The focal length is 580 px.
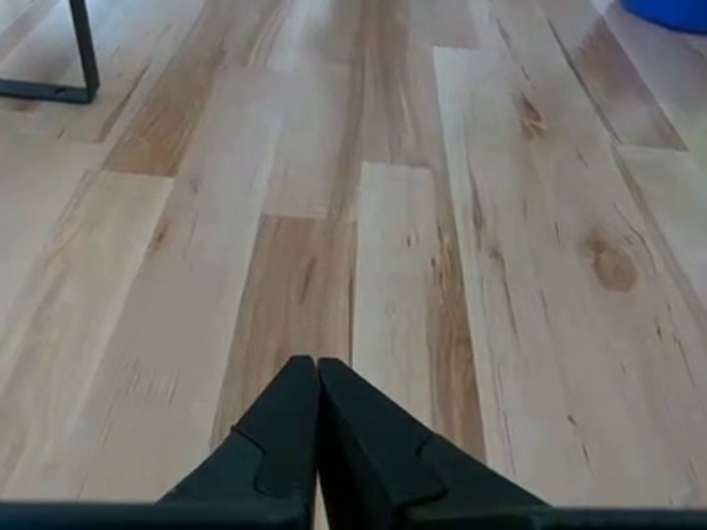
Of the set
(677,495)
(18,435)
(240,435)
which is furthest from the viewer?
(677,495)

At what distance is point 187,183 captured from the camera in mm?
270

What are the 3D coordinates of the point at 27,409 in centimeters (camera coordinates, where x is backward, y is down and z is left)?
(-17.6, 4.7, 10.7)

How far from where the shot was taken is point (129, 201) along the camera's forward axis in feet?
0.838

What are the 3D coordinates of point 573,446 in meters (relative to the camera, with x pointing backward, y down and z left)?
(-0.198, 0.060, -0.071)

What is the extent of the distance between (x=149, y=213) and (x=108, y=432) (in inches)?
4.29

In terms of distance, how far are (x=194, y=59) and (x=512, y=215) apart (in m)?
0.217

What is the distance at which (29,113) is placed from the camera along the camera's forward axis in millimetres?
296

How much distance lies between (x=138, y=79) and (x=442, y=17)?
0.234 m

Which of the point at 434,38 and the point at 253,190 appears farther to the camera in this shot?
the point at 434,38

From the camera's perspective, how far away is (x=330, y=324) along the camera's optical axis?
8.68 inches

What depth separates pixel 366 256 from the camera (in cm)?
25.1

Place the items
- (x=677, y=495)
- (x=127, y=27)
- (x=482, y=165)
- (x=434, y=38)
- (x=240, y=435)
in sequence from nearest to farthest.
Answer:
(x=240, y=435) → (x=677, y=495) → (x=482, y=165) → (x=127, y=27) → (x=434, y=38)

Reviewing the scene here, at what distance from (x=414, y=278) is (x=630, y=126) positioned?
0.193 m

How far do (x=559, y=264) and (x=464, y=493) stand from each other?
0.217 metres

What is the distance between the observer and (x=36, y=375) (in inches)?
7.28

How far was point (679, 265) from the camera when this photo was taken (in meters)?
0.273

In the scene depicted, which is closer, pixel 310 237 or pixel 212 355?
pixel 212 355

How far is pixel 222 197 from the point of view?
26.6cm

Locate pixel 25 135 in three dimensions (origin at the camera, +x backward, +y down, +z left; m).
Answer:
(-0.281, -0.068, 0.169)

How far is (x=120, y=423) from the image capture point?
0.178m

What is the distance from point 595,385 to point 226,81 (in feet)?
0.838

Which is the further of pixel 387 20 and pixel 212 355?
pixel 387 20
